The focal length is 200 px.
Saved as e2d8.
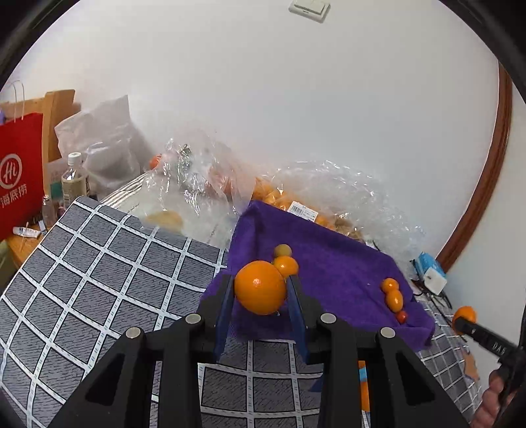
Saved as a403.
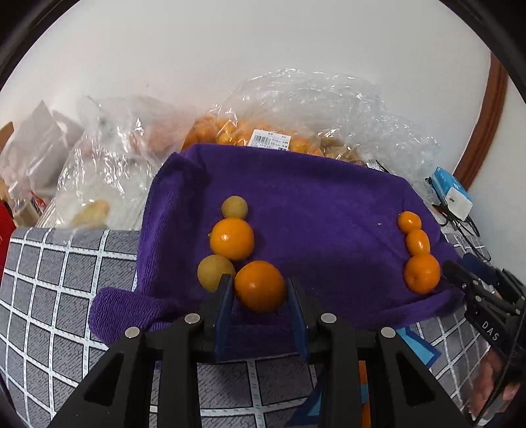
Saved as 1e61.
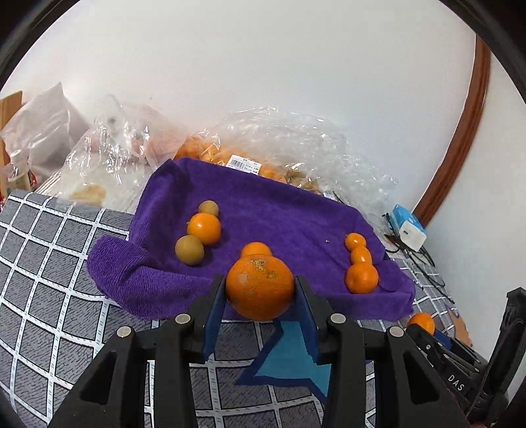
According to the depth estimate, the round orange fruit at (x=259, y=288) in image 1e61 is 0.102 m from the camera.
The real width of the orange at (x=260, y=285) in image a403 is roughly 0.027 m.
